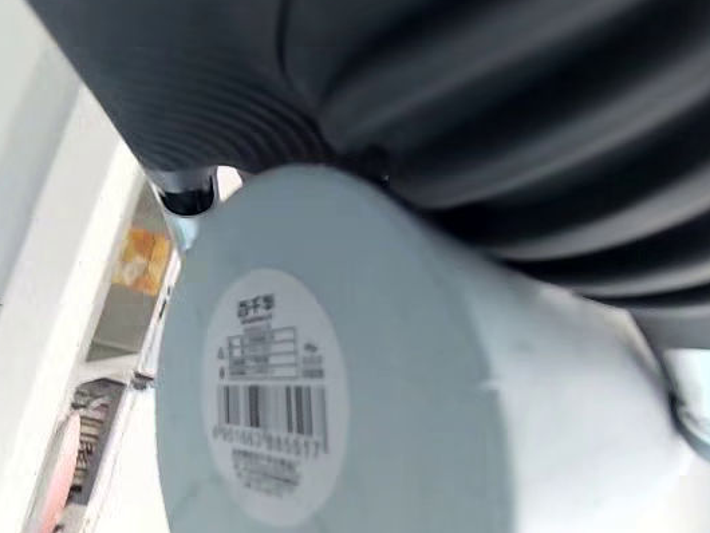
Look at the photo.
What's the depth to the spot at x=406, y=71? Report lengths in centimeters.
5.7cm
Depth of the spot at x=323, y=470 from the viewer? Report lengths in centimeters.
6.6cm
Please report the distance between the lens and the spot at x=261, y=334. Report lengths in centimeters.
7.8cm
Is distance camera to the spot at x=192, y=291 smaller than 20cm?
yep
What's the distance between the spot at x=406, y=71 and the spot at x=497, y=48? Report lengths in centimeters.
1.1cm
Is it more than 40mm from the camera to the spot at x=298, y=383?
yep
